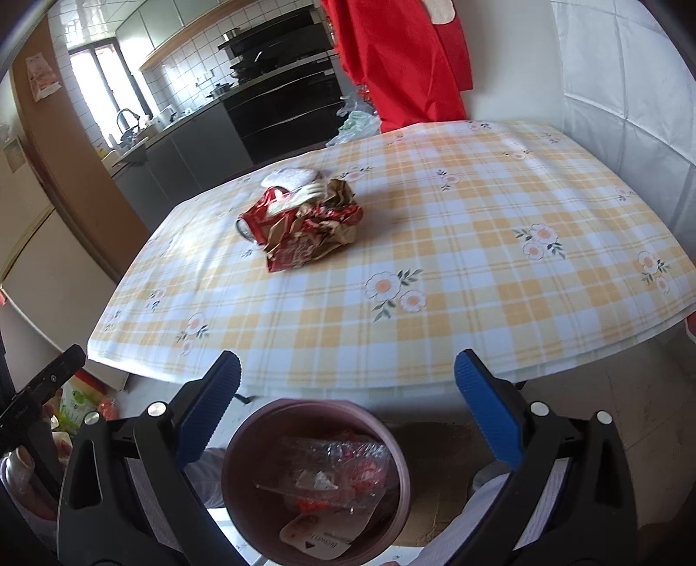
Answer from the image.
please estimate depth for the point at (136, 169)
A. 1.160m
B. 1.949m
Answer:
A
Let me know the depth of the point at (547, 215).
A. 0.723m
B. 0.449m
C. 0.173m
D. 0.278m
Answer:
D
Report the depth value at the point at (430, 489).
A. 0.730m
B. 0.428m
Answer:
B
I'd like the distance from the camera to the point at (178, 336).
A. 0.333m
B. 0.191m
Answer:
A
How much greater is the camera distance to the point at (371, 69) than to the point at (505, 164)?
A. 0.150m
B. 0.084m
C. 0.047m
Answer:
B
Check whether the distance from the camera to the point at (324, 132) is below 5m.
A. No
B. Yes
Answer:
B
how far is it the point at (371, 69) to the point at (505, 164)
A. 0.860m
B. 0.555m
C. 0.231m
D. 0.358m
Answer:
D
